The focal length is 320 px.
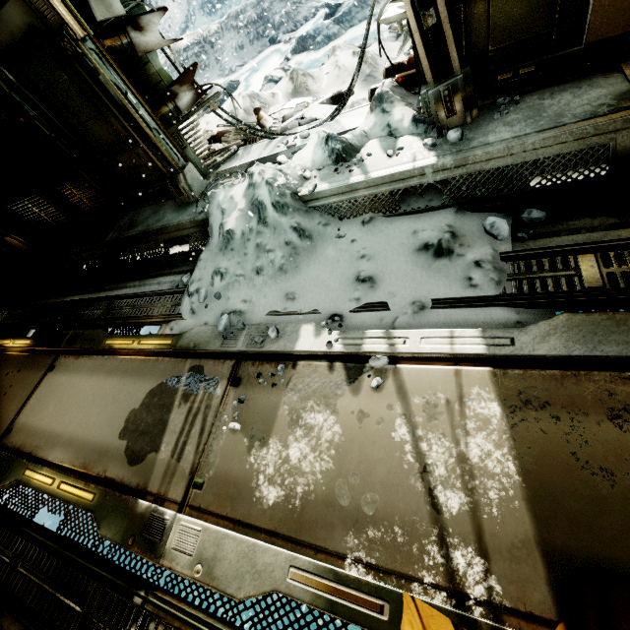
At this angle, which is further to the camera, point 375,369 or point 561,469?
point 375,369

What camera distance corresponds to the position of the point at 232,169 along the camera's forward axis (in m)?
5.08

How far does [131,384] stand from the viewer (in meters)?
3.84

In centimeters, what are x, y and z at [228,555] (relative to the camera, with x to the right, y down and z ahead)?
(-62, 173, 227)

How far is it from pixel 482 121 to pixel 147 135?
14.1ft

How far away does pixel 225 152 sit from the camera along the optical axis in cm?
525

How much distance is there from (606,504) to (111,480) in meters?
3.92

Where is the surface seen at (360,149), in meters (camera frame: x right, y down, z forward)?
(0.56, -2.02, 3.83)

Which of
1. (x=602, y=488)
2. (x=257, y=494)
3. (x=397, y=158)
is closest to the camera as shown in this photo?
(x=602, y=488)

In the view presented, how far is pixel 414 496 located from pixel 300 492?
83cm

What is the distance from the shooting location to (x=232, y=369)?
3.31 m

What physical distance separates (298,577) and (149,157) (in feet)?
18.8

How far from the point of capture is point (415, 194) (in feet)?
11.2

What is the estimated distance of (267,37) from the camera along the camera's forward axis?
13.9 metres

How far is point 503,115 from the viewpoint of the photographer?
3105mm

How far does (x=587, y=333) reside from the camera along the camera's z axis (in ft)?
7.00

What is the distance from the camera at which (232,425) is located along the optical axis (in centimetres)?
287

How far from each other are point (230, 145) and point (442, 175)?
4075 mm

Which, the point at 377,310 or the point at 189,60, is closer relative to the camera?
the point at 377,310

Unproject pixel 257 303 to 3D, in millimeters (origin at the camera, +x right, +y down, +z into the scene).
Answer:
(-666, -131, 3643)

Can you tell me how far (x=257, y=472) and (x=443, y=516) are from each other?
55.6 inches

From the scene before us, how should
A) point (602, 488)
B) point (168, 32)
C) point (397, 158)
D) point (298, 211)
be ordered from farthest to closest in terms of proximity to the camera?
point (168, 32), point (298, 211), point (397, 158), point (602, 488)

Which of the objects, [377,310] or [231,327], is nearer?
[377,310]
